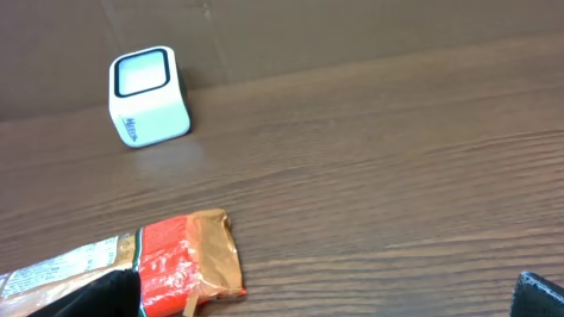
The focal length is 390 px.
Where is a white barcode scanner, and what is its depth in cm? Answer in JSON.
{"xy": [148, 104], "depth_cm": 48.4}
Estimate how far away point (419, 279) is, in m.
0.282
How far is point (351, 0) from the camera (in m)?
0.572
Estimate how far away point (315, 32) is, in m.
0.598
